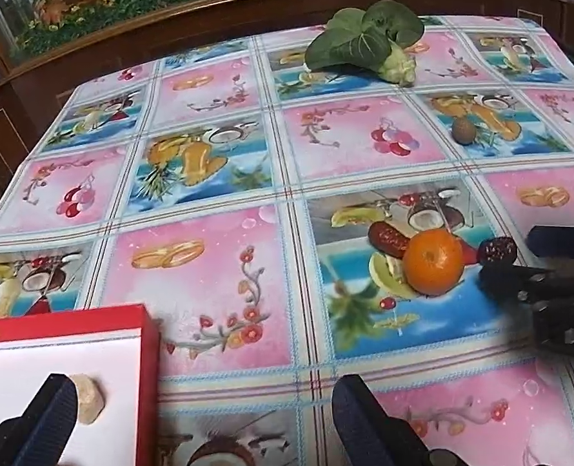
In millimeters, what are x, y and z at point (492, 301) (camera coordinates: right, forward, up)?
(118, 201, -35)

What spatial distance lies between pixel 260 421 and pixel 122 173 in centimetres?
26.4

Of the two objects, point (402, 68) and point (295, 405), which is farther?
point (402, 68)

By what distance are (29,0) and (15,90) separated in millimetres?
330

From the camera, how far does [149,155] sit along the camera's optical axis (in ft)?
1.171

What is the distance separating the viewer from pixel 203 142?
0.357m

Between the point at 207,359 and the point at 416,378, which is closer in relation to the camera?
the point at 416,378

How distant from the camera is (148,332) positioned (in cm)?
18.6

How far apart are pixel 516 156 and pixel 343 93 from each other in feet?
0.608

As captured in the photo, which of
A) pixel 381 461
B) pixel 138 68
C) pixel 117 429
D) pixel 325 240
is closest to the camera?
pixel 381 461

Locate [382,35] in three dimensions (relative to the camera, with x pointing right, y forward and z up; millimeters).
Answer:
(107, 373, 205)

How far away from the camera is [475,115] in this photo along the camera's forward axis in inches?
13.47

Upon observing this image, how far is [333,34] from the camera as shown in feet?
1.306

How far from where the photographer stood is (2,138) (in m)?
1.103

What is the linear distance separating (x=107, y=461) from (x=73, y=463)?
0.019 m

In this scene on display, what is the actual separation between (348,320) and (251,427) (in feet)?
0.246

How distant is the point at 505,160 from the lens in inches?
11.35

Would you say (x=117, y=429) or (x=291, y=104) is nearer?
(x=117, y=429)

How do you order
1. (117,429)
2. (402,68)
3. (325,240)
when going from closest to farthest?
(117,429) → (325,240) → (402,68)

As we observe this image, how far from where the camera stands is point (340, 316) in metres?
0.209

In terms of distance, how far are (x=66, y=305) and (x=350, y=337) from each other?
185mm

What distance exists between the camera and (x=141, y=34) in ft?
3.432

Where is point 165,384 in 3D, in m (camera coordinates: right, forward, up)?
(-0.061, 0.188, -0.078)
